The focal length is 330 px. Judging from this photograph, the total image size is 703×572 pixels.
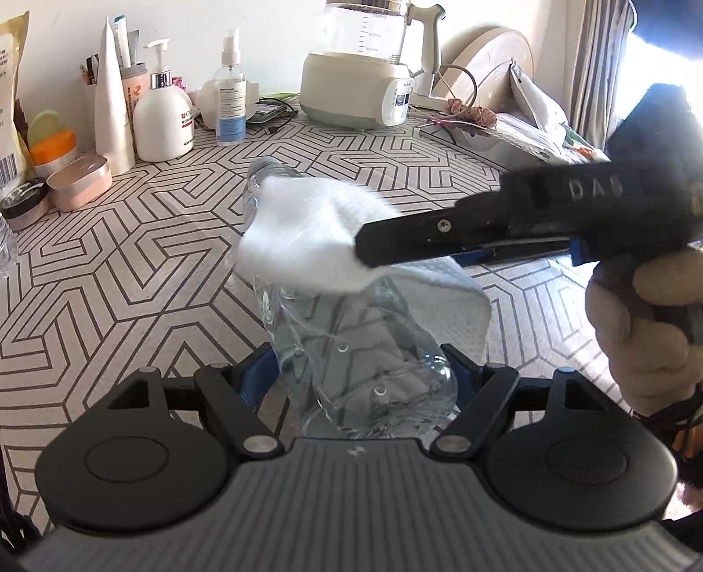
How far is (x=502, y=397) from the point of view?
0.262 feet

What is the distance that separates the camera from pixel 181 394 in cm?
8.5

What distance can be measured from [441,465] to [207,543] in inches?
1.73

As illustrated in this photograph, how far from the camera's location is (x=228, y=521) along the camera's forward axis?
0.038 meters

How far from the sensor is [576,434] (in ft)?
0.178

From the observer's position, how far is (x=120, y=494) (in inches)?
1.47

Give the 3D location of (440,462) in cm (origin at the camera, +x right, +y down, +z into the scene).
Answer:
(1.6, 3.5, 5.6)

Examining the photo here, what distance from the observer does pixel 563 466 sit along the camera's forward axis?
0.046m

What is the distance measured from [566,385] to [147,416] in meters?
0.112

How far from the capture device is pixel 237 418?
0.227 feet

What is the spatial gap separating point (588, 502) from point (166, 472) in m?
0.077

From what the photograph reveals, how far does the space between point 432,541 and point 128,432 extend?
0.212 feet

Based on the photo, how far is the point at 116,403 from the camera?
2.70 inches

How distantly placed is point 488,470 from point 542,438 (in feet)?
0.053

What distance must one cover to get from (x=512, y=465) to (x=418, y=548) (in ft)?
0.083

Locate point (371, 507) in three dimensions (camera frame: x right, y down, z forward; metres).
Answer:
(0.003, 0.037, 0.044)

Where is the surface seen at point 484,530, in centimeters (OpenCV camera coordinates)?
(2.0, 3.8, 3.7)

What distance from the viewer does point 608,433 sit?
0.168ft
